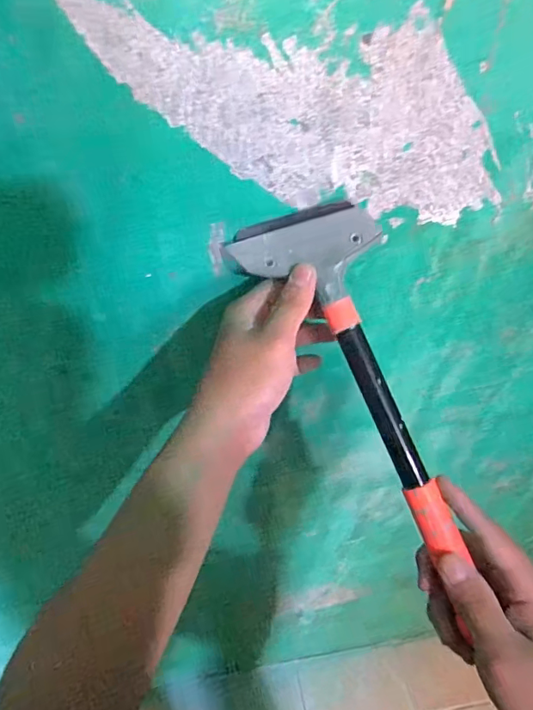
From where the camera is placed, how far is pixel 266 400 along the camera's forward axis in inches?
12.23

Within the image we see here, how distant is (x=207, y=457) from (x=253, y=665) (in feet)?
4.22

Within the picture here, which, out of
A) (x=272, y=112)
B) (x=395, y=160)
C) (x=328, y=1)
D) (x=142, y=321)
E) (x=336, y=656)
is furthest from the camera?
(x=336, y=656)

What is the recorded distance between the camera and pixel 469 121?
0.32 m

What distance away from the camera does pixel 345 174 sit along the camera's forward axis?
1.095 feet

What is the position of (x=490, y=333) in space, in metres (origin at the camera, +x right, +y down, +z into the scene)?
(0.227, -0.022, 0.495)

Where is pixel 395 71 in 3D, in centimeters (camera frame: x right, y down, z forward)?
(7.7, -16.9, 29.1)

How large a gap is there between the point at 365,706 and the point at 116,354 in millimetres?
1348

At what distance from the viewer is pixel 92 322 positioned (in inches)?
14.99

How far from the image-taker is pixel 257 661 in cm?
133.2

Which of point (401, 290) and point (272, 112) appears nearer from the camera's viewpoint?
point (272, 112)

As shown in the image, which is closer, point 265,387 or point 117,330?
point 265,387

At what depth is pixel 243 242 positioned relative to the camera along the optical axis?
0.35 m

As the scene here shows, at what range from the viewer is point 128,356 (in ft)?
1.36

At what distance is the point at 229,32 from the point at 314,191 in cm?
11.1

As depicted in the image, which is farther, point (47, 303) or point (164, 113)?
point (47, 303)

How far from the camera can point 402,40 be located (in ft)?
0.91

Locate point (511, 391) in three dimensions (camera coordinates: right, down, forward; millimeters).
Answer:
(286, 43, 571)

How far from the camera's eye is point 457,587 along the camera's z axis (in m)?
0.31

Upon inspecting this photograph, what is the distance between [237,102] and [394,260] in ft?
0.59

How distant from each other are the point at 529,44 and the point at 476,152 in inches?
2.59

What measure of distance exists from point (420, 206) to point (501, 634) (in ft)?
0.95

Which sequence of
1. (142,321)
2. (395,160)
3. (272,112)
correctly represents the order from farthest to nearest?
1. (142,321)
2. (395,160)
3. (272,112)
